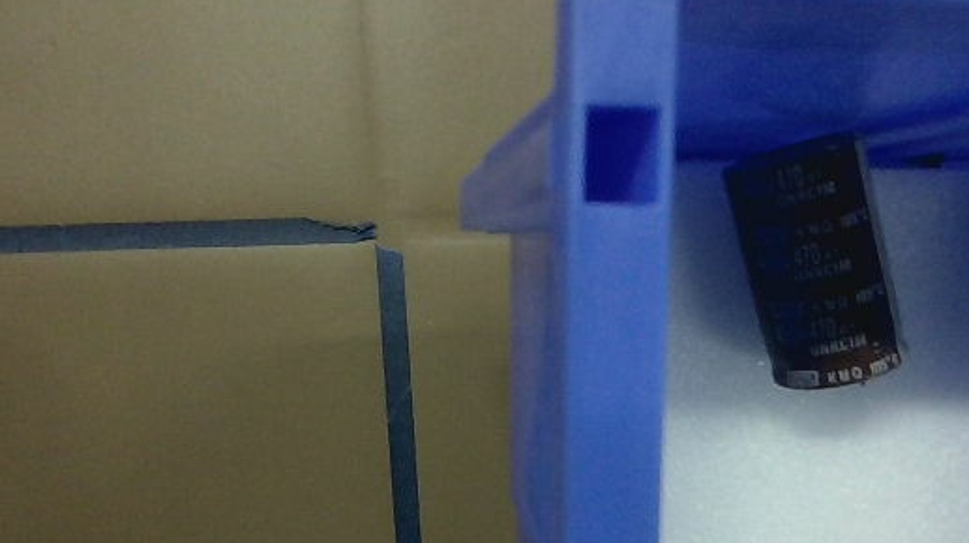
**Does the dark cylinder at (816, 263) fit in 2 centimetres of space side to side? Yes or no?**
no

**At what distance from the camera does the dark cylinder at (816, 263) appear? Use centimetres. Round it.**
That's 22 centimetres.

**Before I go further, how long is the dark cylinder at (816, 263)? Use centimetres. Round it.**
close to 6 centimetres

